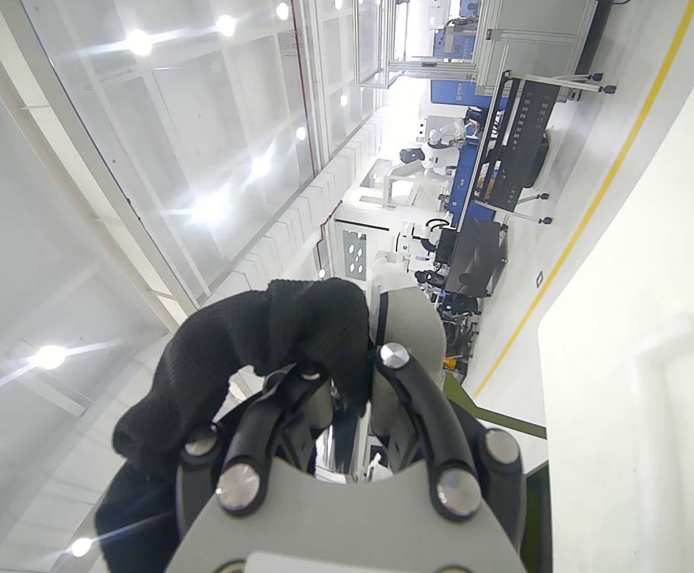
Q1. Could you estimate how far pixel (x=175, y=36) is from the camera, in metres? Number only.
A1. 2.88

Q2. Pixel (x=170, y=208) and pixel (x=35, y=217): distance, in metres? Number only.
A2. 1.20

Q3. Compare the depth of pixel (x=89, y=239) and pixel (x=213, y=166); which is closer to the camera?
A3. pixel (x=89, y=239)

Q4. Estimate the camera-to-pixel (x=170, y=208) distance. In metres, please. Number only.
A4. 3.28

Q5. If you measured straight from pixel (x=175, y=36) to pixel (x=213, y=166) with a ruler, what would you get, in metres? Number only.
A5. 1.34

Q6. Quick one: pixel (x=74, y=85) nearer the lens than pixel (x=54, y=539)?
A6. yes

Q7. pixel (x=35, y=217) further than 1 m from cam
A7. yes

